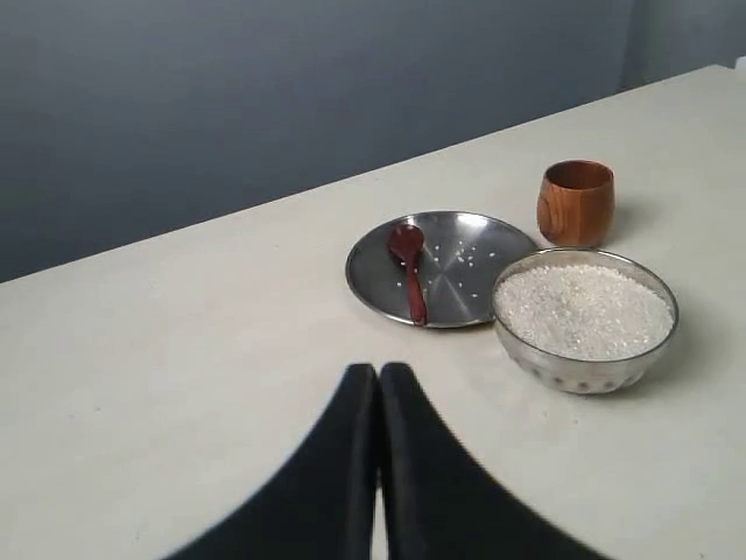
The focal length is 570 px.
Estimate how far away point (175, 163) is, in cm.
93.5
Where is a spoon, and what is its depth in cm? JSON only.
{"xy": [408, 238], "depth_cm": 63.6}
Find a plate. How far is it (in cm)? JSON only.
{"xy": [470, 247], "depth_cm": 62.8}
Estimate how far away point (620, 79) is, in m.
1.322
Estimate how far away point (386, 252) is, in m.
0.632
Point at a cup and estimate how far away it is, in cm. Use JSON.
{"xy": [576, 197], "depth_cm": 56.2}
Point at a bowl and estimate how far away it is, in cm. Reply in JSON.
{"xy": [565, 373], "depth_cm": 41.3}
